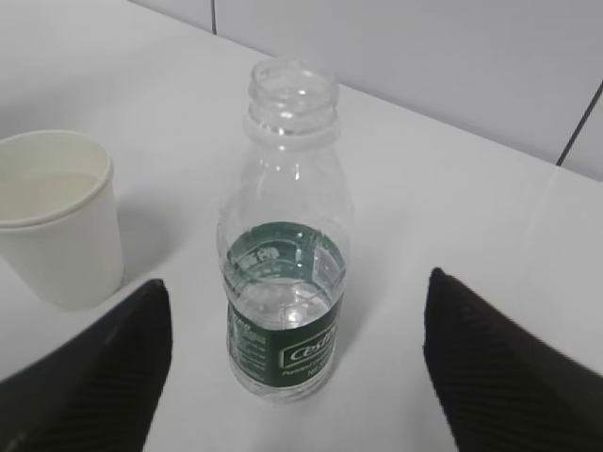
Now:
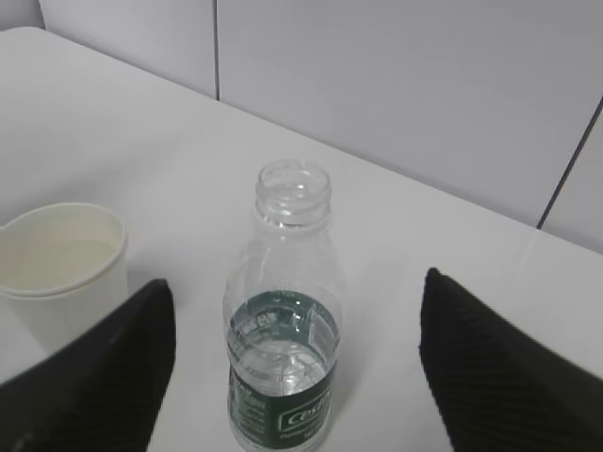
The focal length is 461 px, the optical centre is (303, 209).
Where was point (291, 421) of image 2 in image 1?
[294, 357]
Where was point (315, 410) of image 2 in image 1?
[319, 346]
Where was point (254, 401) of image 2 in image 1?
[254, 336]
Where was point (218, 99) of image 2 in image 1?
[214, 32]
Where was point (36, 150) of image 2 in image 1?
[21, 85]
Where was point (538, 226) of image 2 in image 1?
[558, 162]
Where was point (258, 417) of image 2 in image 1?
[259, 353]
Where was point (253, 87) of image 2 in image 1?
[252, 17]
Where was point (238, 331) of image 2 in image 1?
[237, 265]
